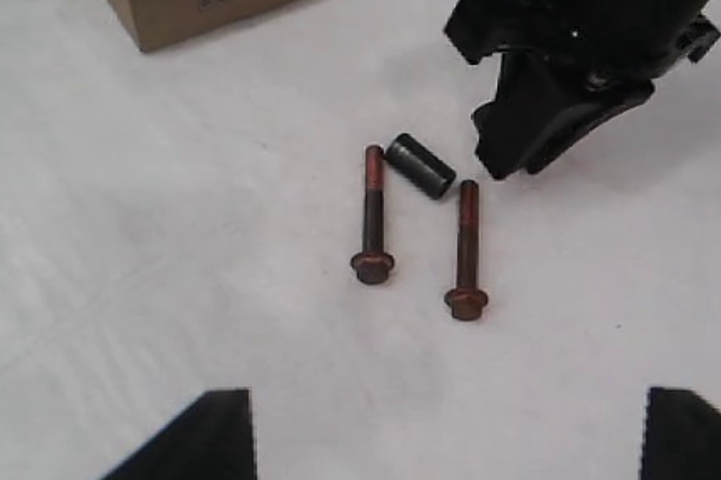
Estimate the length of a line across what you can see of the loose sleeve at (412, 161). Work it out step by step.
True size: about 3.5 cm
Edges: (390, 143), (447, 189)
Size in pixels = sqrt((447 - 390)^2 + (189 - 143)^2) = 73 px
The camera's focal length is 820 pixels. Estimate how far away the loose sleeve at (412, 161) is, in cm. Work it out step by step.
Depth = focal length * true size / size in pixels = 820 * 3.5 / 73 = 39.3 cm
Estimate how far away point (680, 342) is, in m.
0.389
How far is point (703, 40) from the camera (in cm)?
33.4
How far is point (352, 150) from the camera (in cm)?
40.2
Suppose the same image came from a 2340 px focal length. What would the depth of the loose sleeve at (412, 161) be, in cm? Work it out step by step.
Depth = focal length * true size / size in pixels = 2340 * 3.5 / 73 = 112.2 cm
